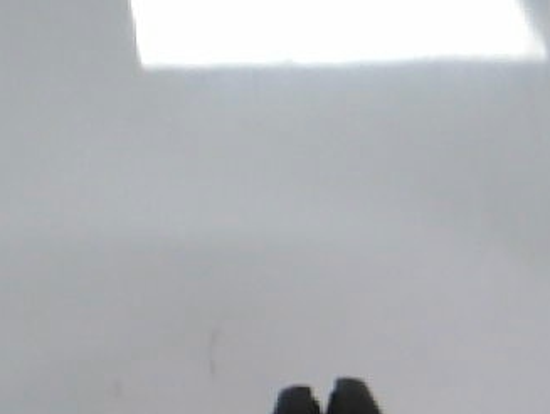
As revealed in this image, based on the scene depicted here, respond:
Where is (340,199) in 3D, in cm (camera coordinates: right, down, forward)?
(1.6, -0.2, 20.5)

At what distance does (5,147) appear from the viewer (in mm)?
210

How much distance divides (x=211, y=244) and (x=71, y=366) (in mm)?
43

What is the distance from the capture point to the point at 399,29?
21.7 centimetres

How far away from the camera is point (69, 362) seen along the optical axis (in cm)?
19.5

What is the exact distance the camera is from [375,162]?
0.681 ft

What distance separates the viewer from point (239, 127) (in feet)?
0.693

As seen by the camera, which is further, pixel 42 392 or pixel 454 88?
pixel 454 88

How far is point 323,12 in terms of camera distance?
21.9 centimetres

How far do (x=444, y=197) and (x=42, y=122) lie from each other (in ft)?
0.337

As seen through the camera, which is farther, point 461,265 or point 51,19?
point 51,19

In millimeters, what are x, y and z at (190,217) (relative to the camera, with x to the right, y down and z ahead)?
(-21, 3, 205)

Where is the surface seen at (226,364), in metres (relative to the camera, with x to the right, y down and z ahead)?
(-0.011, 0.037, 0.193)

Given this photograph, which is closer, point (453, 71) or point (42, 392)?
point (42, 392)

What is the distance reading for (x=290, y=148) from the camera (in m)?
0.209

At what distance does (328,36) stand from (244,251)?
2.44 inches

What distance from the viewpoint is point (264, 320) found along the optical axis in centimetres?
19.6

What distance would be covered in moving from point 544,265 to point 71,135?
4.78 inches

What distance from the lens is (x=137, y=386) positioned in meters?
0.192

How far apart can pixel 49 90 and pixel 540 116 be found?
12.6cm

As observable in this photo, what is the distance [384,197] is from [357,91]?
29 mm
